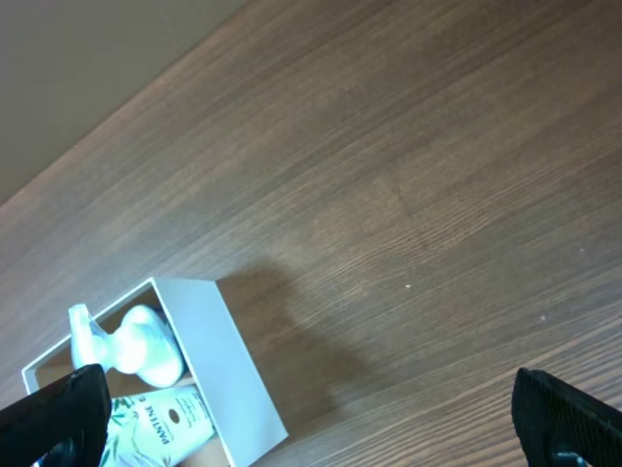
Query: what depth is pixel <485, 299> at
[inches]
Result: ~15.0 in
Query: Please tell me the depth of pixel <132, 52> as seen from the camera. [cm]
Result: ~51.7 cm
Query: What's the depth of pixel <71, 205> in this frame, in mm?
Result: ~583 mm
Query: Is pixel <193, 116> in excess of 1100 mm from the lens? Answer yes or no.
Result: no
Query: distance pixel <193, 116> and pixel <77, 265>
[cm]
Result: ~25.3 cm
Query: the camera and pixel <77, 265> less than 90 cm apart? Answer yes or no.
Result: yes
